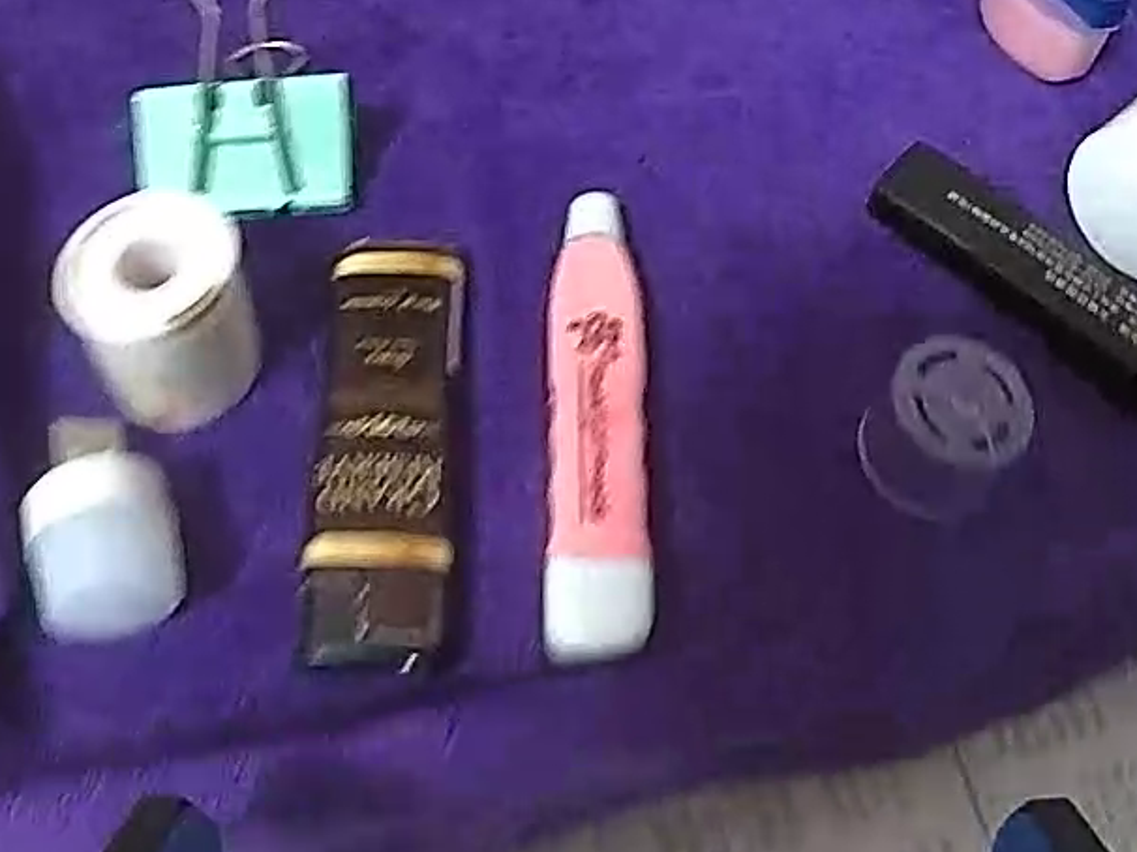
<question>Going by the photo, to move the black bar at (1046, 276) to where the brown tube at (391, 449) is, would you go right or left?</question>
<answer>left</answer>
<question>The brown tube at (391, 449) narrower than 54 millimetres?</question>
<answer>yep</answer>
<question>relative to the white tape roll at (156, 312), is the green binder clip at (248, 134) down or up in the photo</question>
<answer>up</answer>
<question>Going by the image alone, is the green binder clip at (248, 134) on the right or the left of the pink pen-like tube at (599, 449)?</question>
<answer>left</answer>
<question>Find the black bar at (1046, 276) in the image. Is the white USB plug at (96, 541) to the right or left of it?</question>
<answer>left</answer>
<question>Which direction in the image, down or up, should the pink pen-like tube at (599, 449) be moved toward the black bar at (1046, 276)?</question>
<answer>up</answer>
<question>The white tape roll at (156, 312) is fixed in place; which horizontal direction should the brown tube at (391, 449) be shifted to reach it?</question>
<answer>left</answer>
